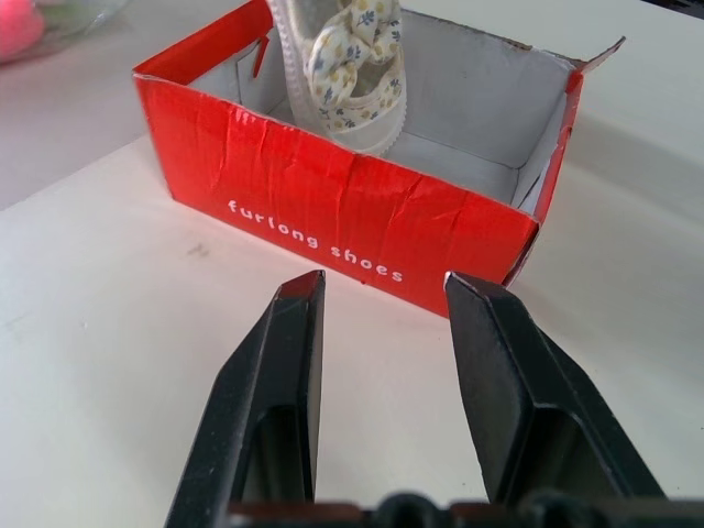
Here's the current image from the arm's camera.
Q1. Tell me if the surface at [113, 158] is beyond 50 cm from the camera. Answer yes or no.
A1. no

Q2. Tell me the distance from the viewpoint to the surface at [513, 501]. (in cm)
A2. 6.8 cm or so.

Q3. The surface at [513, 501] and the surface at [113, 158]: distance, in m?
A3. Best guess: 0.305 m.

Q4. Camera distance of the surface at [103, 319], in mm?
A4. It's about 211 mm away.

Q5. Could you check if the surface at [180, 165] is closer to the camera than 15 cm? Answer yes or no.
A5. no

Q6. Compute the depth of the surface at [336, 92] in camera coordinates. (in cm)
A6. About 22.7 cm from the camera.

